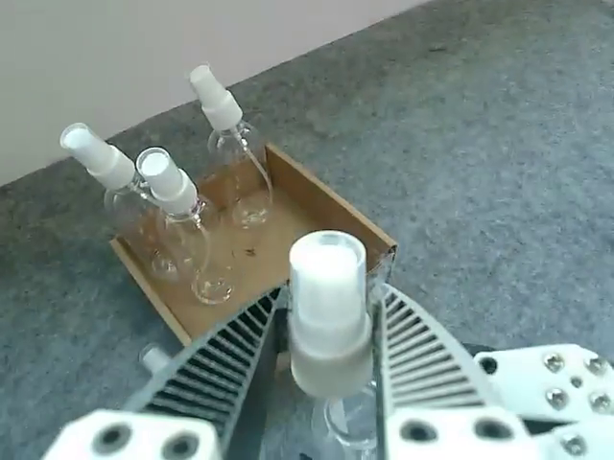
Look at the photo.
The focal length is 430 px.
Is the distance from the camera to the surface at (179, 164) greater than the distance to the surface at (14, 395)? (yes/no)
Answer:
yes
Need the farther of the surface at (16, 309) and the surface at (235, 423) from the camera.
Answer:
surface at (16, 309)
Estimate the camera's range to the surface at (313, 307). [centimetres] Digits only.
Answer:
11.6
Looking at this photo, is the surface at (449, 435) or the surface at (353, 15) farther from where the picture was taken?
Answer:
surface at (353, 15)
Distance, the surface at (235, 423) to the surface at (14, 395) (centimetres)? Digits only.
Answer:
30.0
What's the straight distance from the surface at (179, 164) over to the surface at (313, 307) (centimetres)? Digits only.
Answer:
34.7
